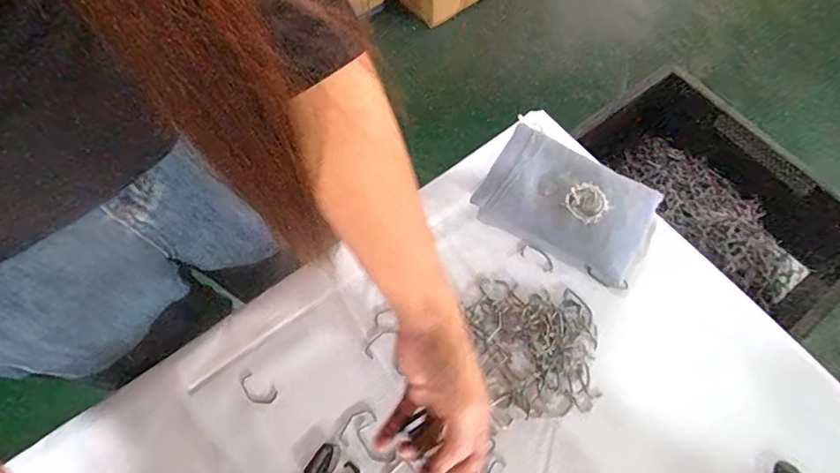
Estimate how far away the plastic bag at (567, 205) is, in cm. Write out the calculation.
Opposite edges: (491, 166), (646, 246)
True size: about 17.5 cm
Size in pixels = sqrt((646 - 491)^2 + (246 - 166)^2) = 174 px
Focal length: about 510 px
Depth = focal length * true size / size in pixels = 510 * 17.5 / 174 = 51.3 cm
